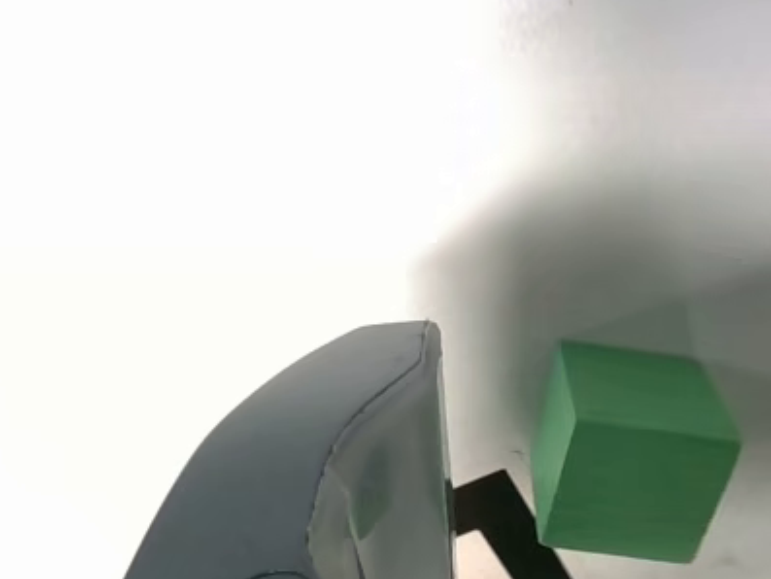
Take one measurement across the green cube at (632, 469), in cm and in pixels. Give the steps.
True size ≈ 5.3 cm
Edges: (620, 555), (649, 353)
Apparent size = √((649 − 620)² + (555 − 353)²) = 204 px
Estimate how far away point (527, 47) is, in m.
0.166
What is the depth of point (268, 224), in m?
0.190
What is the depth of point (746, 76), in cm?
16.7
